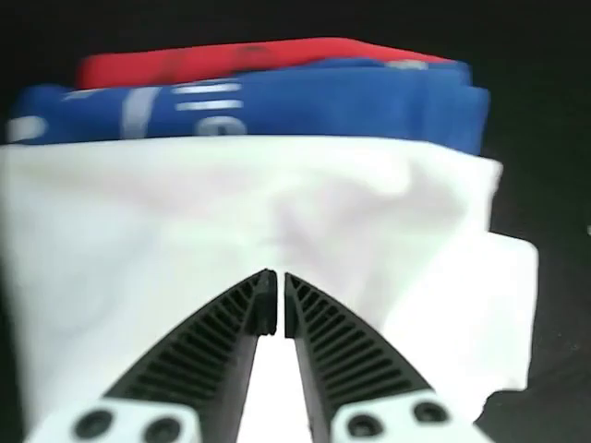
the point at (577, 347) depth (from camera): 9 inches
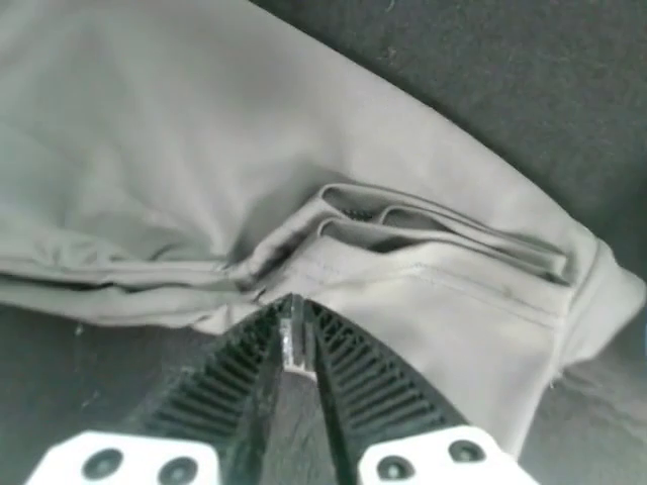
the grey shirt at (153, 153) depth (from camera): 7 inches
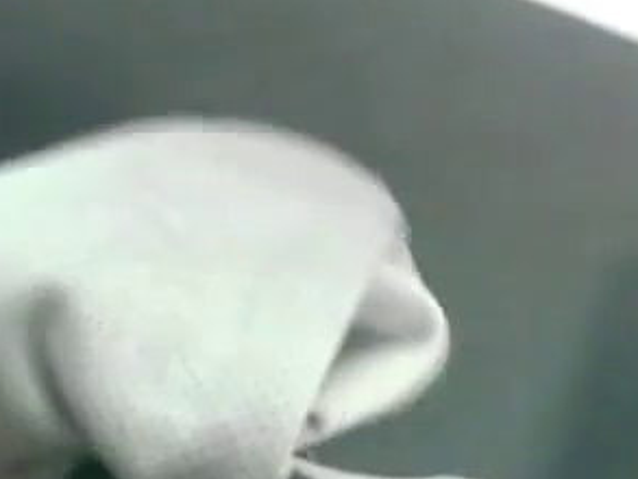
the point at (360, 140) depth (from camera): 15 inches
